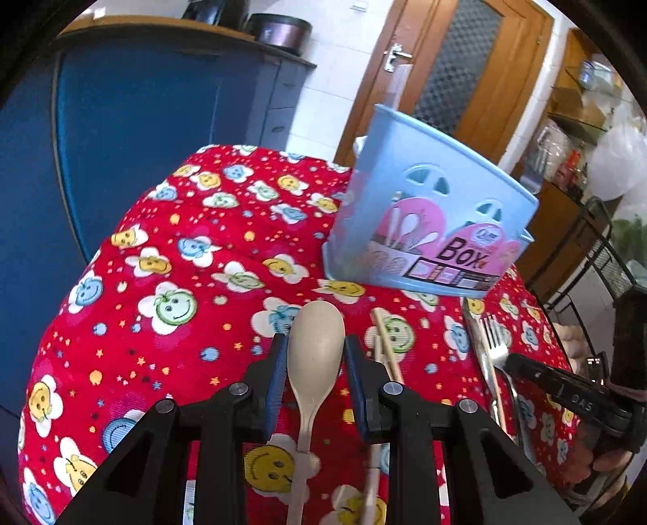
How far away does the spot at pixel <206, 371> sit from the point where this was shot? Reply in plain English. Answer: Seen from the camera, the spot at pixel <206, 371> lies at a depth of 11.8 cm.
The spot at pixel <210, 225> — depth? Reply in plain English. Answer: The spot at pixel <210, 225> is at a depth of 21.1 cm.
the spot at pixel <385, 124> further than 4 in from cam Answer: Yep
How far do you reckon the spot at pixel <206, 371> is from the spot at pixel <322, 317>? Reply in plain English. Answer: The vector from the spot at pixel <206, 371> to the spot at pixel <322, 317> has a length of 6.9 cm.
